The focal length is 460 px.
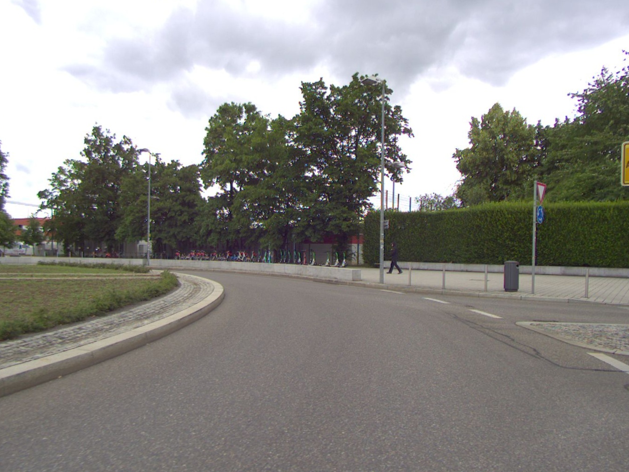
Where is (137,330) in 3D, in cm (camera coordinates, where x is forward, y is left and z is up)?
(630, 253, -129)

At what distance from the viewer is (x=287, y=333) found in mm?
7464

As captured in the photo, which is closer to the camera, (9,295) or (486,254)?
(9,295)

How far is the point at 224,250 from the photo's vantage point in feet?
151

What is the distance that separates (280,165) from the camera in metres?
36.4

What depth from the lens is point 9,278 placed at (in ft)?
37.3

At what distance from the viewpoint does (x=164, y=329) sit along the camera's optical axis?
7.10 m

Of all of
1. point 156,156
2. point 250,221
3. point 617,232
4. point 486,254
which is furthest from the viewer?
point 156,156

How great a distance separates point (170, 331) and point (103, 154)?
58436mm

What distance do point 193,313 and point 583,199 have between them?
82.9ft

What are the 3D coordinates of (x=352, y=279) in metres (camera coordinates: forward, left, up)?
(20.17, -1.60, -1.84)

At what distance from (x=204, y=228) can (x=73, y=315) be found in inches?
1491

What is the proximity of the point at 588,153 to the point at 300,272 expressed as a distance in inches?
842

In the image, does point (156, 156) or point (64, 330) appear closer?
point (64, 330)

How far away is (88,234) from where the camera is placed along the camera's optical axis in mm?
57073

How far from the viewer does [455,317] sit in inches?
397

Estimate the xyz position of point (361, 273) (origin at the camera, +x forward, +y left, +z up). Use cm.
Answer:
(2366, -233, -184)

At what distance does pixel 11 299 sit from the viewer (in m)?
8.17

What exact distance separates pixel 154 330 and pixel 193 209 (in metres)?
42.0

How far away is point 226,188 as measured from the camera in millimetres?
45860

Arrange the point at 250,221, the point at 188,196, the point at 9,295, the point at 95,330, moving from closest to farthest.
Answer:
the point at 95,330, the point at 9,295, the point at 250,221, the point at 188,196

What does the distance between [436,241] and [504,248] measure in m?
4.10

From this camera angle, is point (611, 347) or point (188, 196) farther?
point (188, 196)
